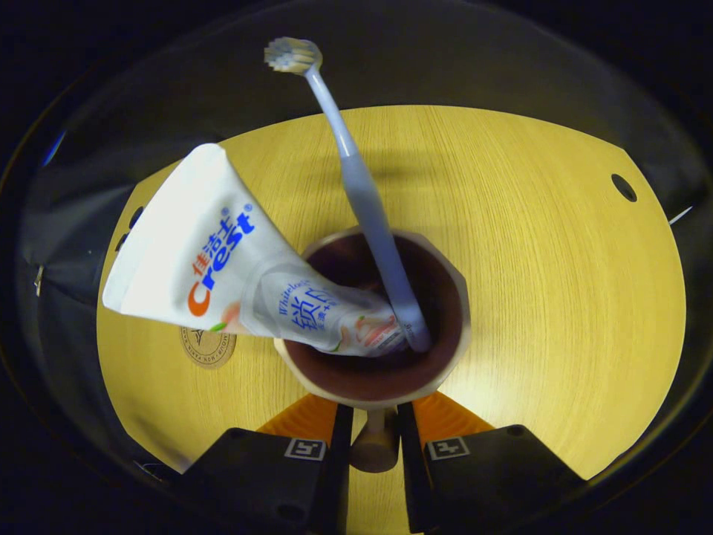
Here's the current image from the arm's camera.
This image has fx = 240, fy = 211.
Prompt: How far from the camera would you say point 564,198 is? Answer in a sentence.
Response: Point 564,198 sits 174 millimeters from the camera.

Prompt: Tell which is farther away: point 453,386 or point 536,125. Answer in a sentence.
Response: In this photo, of point 453,386 and point 536,125, the more distant one is point 536,125.

Prompt: What's the as-the-crow-flies distance from point 287,133 to point 533,308? Answer in a sentence.
Response: A string stretched from point 287,133 to point 533,308 would measure 365 millimeters.

Prompt: If you stretched a string from point 526,212 straight to point 536,125, how long would it be? Answer in a sentence.
Response: Measured in 3D, the distance from point 526,212 to point 536,125 is 207 millimeters.

Prompt: How far from the camera would you say point 533,308 is? Answer in a sentence.
Response: The distance from the camera to point 533,308 is 154 millimeters.

Prompt: Estimate how far from the lens point 526,212 is. Answer in a sentence.
Response: The z-distance from the camera to point 526,212 is 179 millimeters.

